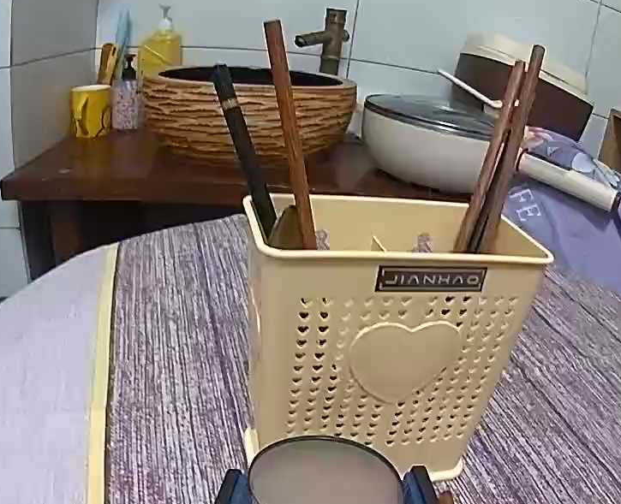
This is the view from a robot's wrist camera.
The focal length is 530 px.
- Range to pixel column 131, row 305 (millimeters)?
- 428 millimeters
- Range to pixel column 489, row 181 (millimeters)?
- 285 millimeters
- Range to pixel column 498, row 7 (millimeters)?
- 1099 millimeters
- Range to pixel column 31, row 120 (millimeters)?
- 855 millimeters
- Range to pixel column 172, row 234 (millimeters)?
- 563 millimeters
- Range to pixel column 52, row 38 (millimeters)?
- 874 millimeters
